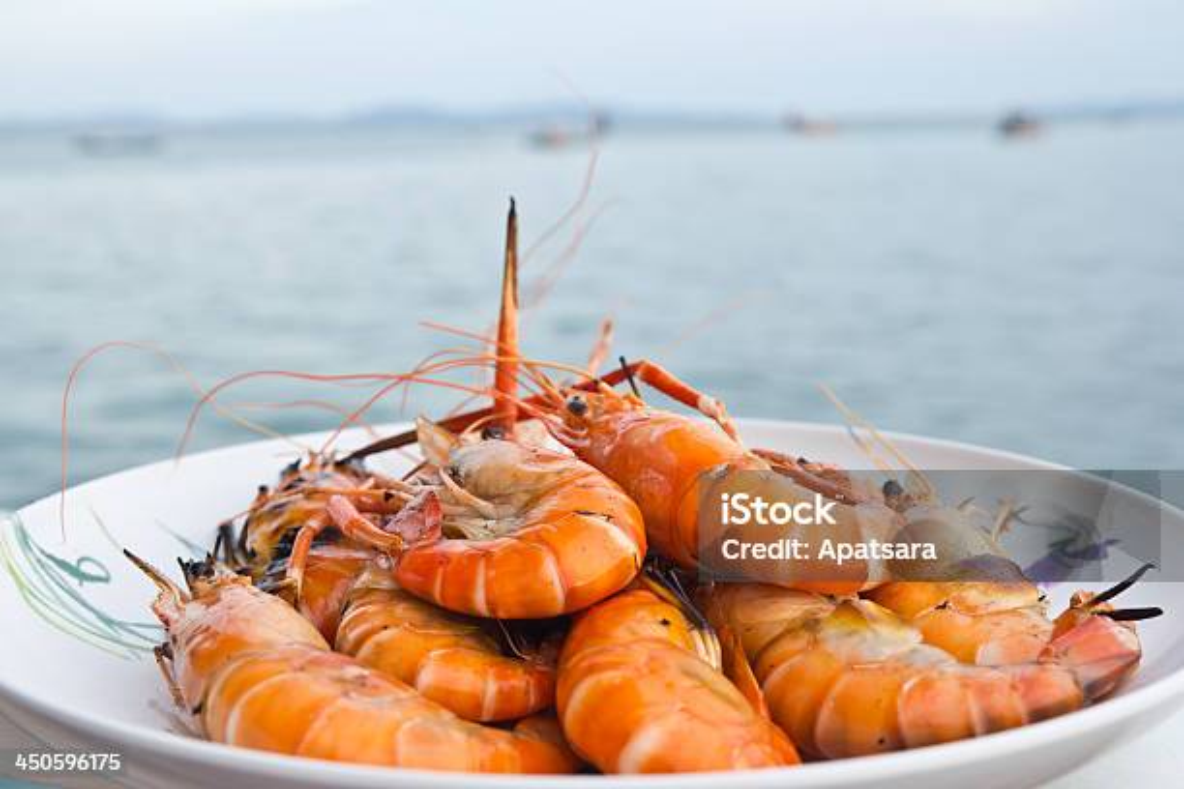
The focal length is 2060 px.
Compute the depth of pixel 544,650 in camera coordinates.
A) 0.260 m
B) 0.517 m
B
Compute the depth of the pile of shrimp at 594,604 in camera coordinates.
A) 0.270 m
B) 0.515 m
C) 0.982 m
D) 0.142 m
B
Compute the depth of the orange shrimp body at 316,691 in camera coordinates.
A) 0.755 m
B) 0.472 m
B
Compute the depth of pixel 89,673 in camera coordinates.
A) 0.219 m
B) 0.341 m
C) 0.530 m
C
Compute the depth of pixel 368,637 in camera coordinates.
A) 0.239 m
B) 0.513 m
B
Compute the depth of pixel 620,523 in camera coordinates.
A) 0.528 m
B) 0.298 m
A
